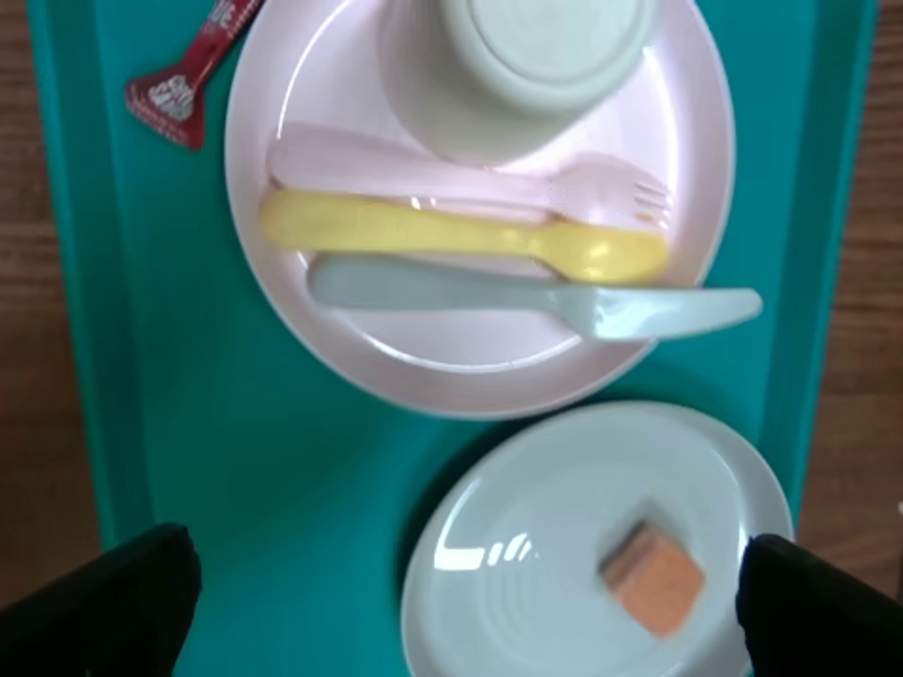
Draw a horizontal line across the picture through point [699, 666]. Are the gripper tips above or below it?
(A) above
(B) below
A
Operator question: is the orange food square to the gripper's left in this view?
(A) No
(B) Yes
A
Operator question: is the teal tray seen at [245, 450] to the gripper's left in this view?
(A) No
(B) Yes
B
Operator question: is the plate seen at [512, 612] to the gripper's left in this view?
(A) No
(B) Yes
A
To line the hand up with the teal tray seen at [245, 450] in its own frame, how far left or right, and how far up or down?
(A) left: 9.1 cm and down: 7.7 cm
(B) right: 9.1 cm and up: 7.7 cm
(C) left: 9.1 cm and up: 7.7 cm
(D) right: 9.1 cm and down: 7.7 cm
A
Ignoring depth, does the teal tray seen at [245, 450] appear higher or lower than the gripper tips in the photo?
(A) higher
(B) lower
A
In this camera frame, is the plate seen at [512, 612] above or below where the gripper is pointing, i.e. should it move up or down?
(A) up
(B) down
B
